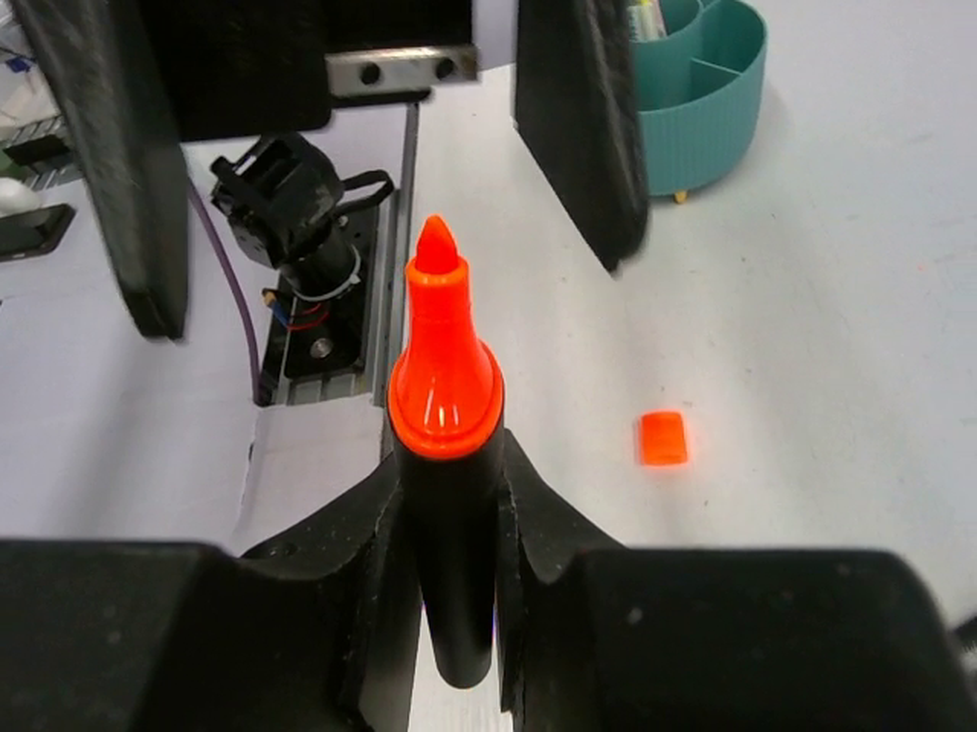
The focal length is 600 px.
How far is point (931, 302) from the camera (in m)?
0.376
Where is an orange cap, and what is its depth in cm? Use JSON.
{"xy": [446, 382], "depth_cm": 8.0}
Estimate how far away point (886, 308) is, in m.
0.382
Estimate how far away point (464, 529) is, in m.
0.095
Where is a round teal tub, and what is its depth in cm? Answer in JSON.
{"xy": [699, 75], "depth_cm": 41.9}
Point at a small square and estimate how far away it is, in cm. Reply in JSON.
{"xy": [663, 427], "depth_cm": 37.1}
